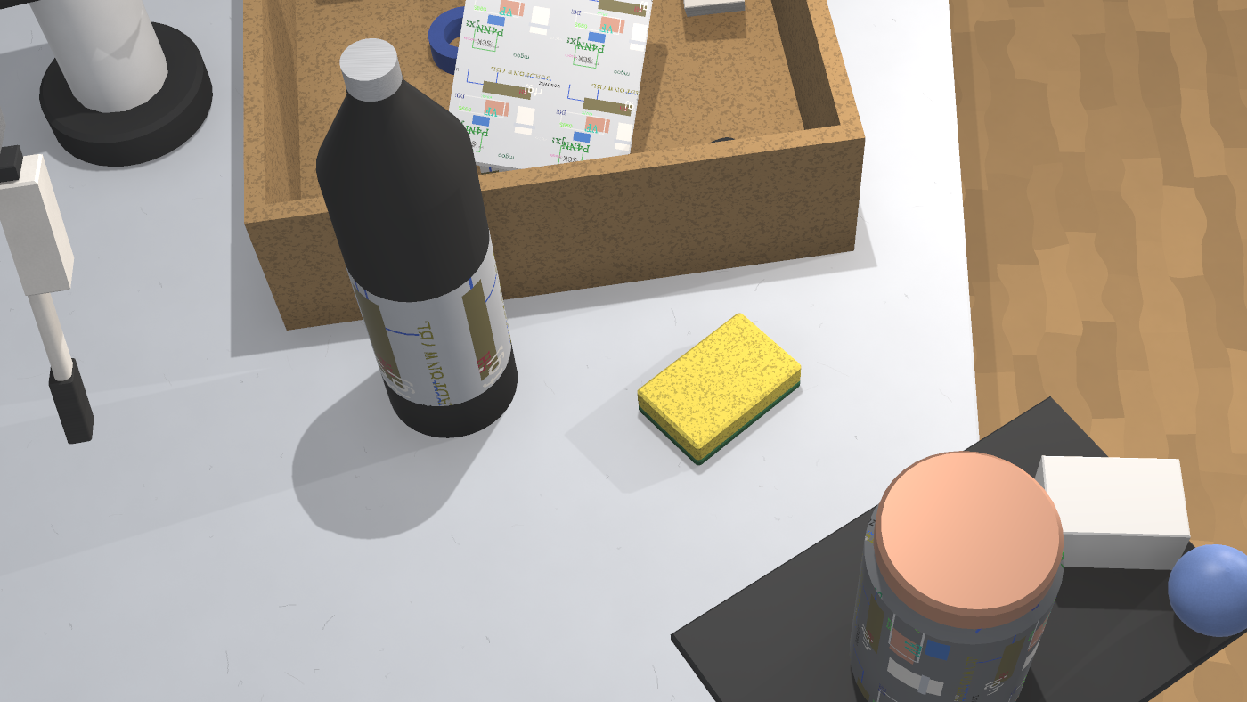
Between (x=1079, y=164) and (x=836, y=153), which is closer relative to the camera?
(x=836, y=153)

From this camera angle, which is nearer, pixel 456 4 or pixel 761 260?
pixel 761 260

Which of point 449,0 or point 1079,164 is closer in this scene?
point 449,0

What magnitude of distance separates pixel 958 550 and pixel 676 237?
53.0 cm

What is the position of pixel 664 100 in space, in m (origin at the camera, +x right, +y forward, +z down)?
(0.031, 1.242, -0.189)

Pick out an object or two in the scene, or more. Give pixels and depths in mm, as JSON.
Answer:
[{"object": "sponge", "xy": [719, 388], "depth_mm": 1071}, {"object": "bottle", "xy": [417, 248], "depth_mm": 921}]

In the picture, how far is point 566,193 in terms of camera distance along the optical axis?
1.065m

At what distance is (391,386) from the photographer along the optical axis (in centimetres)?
106.3

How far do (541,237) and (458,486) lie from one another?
0.572 feet

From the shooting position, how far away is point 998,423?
6.557 ft

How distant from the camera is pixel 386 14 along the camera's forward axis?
1.308 m

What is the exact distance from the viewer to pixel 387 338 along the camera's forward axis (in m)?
1.004

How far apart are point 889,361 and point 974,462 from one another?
469 millimetres

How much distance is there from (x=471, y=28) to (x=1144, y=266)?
1254 mm

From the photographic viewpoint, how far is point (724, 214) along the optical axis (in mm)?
1104

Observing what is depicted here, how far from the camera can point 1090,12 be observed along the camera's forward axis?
2368mm

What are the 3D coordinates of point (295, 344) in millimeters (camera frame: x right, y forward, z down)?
(-227, 1140, -5)

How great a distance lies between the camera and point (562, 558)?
103.7 centimetres
